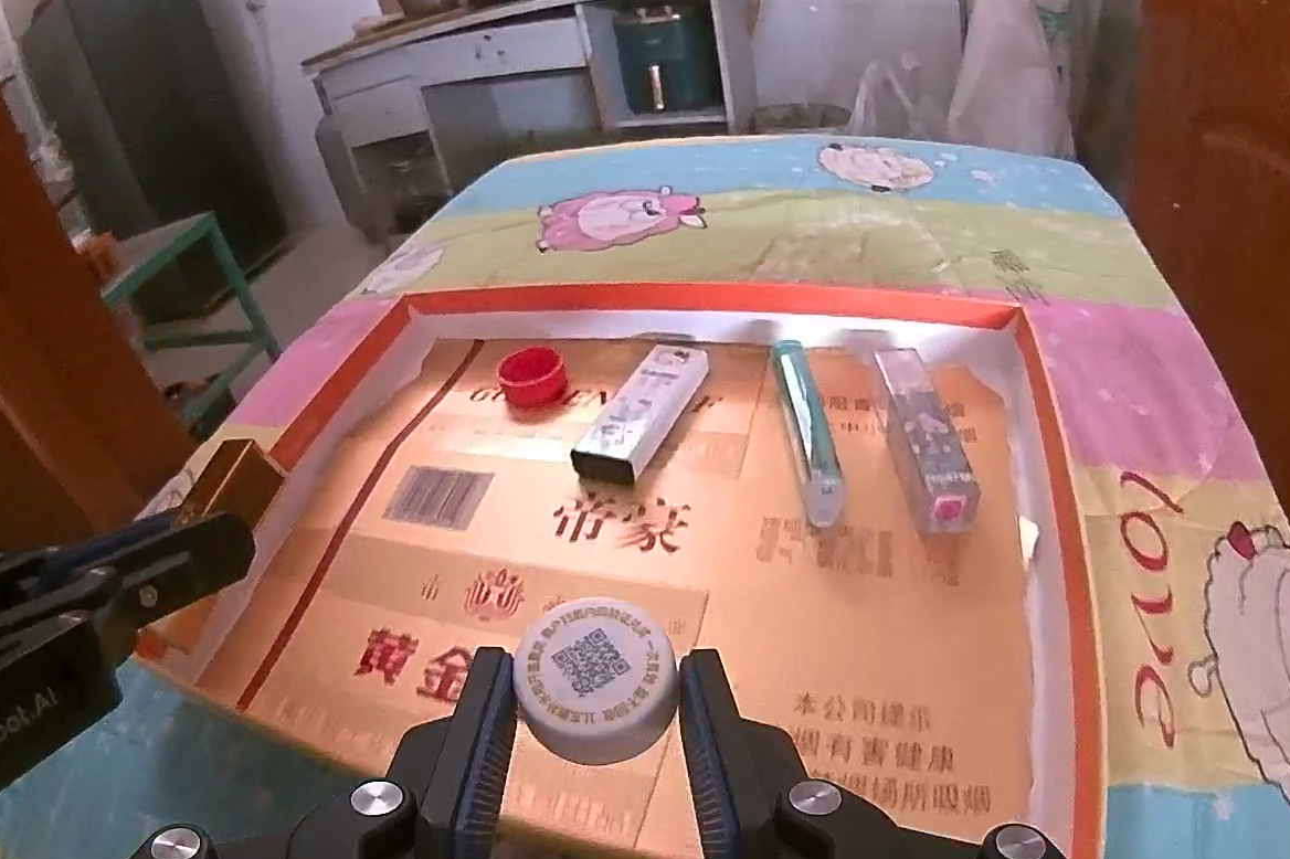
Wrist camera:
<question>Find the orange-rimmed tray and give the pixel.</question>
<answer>x=1051, y=442</answer>
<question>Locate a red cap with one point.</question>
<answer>x=534, y=377</answer>
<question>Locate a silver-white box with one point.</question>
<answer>x=643, y=411</answer>
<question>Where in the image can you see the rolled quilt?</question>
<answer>no rolled quilt in view</answer>
